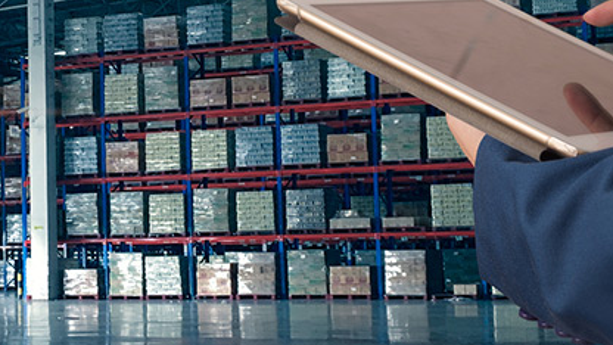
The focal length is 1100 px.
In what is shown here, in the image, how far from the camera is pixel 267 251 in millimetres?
22105

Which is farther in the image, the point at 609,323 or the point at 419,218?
the point at 419,218

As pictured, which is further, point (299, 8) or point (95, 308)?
point (95, 308)

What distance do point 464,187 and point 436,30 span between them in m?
18.2

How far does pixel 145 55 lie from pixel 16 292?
774 centimetres

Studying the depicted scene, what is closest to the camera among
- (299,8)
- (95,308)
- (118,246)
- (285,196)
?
(299,8)

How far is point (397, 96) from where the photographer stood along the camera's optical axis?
19.9 metres

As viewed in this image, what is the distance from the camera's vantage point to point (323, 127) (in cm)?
2057

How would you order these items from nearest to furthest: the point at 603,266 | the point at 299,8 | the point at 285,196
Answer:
the point at 603,266, the point at 299,8, the point at 285,196

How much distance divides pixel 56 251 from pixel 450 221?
713 centimetres

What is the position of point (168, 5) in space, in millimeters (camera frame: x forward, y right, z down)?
(31708, -4016, -4879)

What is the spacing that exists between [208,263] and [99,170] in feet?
9.54

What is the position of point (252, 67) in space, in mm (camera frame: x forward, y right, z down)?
(21600, -1067, -2078)

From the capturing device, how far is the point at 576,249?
0.72 metres

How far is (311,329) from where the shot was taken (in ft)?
38.7

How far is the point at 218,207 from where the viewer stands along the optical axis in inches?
810

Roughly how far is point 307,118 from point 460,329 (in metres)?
11.1

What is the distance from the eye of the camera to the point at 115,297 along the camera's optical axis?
21011 millimetres

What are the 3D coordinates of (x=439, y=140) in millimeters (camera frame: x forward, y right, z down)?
(19119, 2267, -544)

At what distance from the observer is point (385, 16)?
0.98 metres

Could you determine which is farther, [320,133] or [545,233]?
[320,133]

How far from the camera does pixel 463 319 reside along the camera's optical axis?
13.2 m

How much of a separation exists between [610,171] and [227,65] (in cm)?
2130
